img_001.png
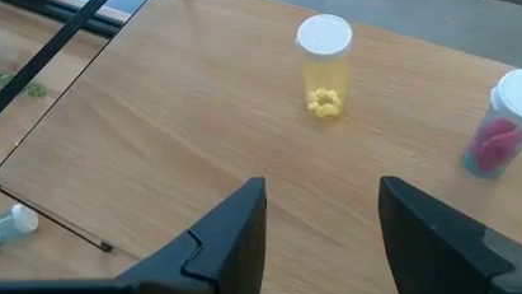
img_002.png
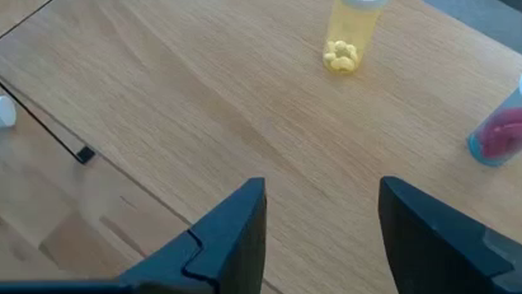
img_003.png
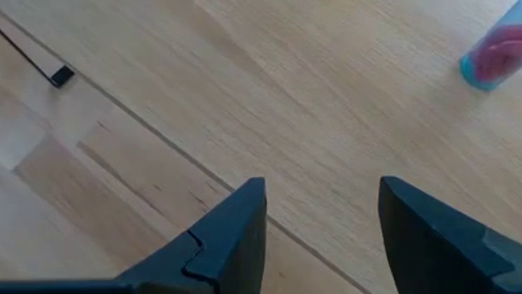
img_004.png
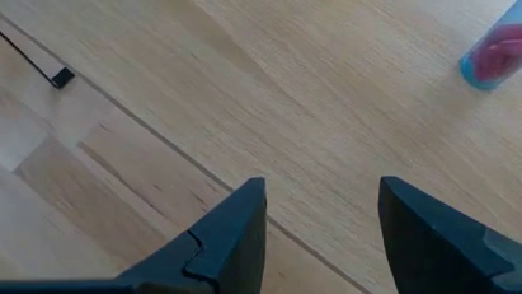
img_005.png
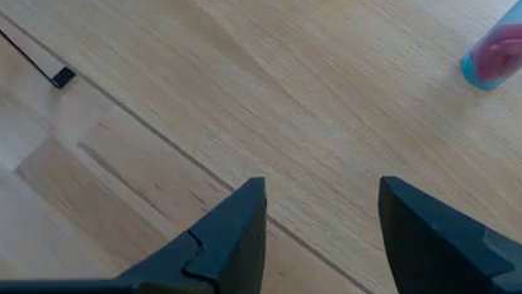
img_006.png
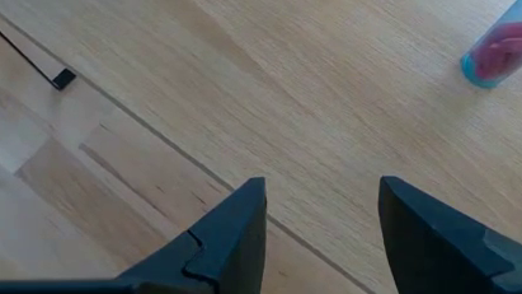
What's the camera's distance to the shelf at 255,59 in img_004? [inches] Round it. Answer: Its depth is about 8 inches.
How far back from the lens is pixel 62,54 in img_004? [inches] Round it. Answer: About 8 inches from the camera.
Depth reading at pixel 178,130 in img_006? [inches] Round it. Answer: The camera is 7 inches from pixel 178,130 in img_006.
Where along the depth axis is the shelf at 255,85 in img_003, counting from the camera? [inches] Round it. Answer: That's 8 inches.
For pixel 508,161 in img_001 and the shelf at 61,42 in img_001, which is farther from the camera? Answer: The shelf at 61,42 in img_001 is further away.
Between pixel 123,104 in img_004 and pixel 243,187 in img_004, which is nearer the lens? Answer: Pixel 243,187 in img_004 sits closer.
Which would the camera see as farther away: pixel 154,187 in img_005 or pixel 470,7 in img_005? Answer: Farther: pixel 154,187 in img_005
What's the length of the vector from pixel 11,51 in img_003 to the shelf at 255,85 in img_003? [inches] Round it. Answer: It comes to 10 inches.
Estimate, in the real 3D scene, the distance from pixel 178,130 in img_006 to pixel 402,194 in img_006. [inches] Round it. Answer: That's roughly 5 inches.
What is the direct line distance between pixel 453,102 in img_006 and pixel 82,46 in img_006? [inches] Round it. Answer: 7 inches or so.
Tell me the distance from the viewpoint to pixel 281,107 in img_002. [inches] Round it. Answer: Maybe 9 inches.
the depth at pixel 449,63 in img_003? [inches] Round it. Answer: I'd estimate 8 inches.
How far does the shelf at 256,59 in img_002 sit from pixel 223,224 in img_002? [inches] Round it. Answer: approx 7 inches
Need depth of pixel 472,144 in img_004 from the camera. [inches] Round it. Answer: 7 inches, roughly.
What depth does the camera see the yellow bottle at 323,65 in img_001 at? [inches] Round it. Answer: I'd say 8 inches.
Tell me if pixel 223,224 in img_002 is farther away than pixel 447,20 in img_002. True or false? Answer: False
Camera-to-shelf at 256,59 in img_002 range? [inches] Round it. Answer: It's 9 inches away.
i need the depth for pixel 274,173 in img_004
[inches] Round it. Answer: Roughly 7 inches from the viewpoint.
